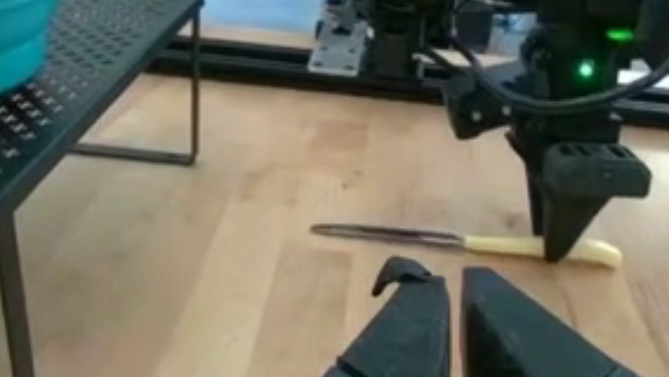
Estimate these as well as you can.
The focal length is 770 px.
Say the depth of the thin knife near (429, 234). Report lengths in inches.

21.1

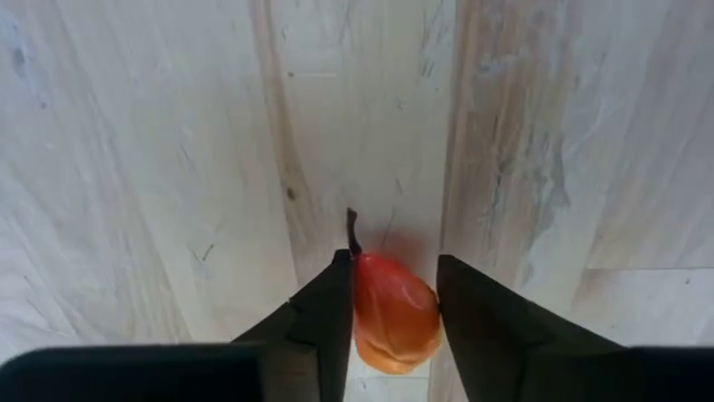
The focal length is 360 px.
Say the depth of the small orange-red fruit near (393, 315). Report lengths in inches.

3.9

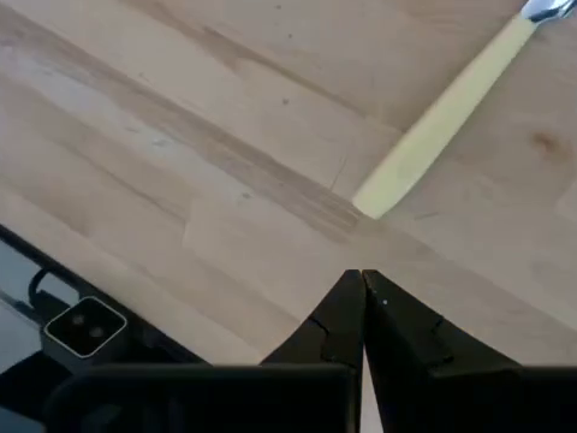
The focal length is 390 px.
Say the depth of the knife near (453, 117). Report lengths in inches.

6.6

